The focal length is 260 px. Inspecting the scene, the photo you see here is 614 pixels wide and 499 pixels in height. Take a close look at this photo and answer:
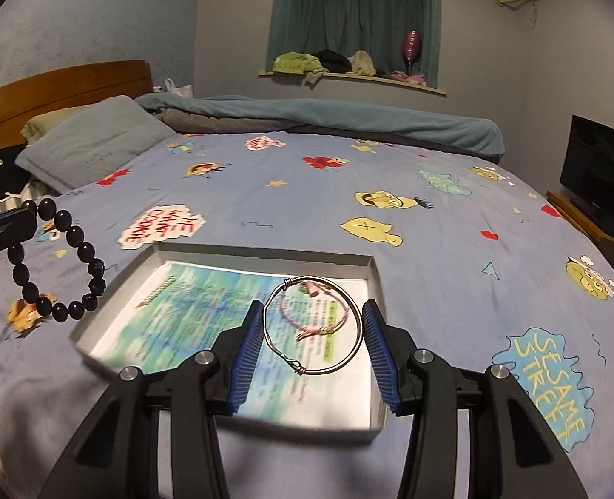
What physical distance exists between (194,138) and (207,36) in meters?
1.716

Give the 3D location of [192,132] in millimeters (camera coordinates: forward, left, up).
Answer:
(1070, 546, 554)

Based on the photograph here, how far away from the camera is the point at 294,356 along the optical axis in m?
0.220

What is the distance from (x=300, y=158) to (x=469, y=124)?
0.808m

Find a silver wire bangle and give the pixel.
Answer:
(311, 325)

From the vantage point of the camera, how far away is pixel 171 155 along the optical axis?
775 mm

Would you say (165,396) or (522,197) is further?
(522,197)

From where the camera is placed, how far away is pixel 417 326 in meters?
0.244

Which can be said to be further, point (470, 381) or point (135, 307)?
point (135, 307)

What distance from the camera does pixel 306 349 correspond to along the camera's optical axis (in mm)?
227

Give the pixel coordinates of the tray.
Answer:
(373, 270)

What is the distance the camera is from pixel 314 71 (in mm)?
1794

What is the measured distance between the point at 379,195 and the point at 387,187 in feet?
0.193

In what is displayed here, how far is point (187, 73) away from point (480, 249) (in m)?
2.505

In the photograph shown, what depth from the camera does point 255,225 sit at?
1.371 ft

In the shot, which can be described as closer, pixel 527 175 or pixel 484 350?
pixel 484 350

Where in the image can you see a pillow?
(89, 143)

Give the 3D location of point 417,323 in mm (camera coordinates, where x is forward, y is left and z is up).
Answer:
(249, -115, -78)

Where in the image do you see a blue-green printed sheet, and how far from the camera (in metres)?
(203, 300), 0.278 metres

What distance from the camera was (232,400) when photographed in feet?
0.219

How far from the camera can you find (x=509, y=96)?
1524mm

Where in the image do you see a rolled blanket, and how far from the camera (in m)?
(315, 115), 1.023 m

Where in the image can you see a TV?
[607, 178]
